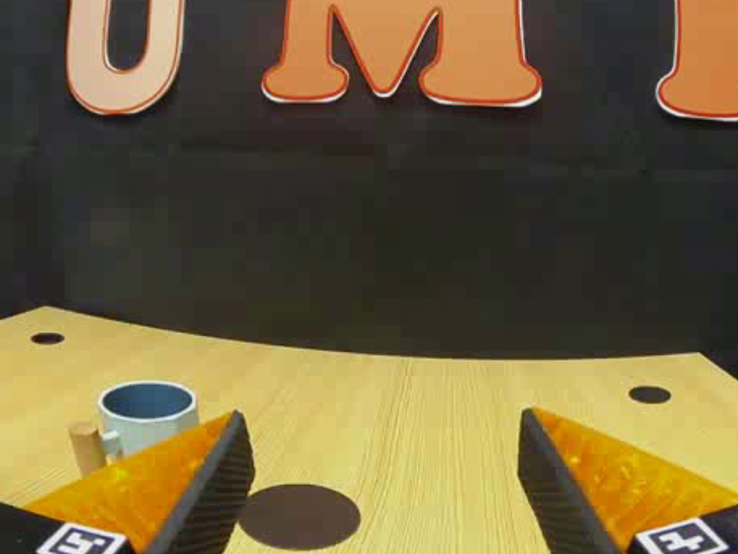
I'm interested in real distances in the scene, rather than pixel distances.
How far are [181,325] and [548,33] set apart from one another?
2.159 ft

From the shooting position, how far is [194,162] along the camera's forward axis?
64.8 centimetres

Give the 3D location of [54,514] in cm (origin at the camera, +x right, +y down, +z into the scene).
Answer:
(-6.9, 6.3, 8.8)

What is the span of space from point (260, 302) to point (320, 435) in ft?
0.940

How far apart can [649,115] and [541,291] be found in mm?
265

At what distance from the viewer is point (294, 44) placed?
55.6cm

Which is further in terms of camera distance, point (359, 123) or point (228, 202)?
point (228, 202)

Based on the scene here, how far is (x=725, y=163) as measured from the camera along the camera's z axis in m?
0.484

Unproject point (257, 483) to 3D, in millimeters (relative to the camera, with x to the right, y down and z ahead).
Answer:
(-85, 183, 366)

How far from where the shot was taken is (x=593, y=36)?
1.552 ft

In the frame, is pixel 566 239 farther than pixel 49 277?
No

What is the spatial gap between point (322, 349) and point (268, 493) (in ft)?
1.132

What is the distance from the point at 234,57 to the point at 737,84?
0.620 meters

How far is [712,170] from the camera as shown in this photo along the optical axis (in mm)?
492

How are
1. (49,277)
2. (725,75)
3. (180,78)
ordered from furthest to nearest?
(49,277)
(180,78)
(725,75)

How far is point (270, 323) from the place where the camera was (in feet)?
2.279

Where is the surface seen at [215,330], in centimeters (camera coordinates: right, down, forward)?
(-21.8, 9.1, 72.0)

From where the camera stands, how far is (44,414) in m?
0.423

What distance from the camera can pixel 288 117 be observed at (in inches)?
23.34

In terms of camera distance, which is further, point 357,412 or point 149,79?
point 149,79

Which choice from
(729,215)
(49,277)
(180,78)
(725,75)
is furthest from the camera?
(49,277)

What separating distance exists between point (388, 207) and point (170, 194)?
1.013 ft

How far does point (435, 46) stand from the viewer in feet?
1.693
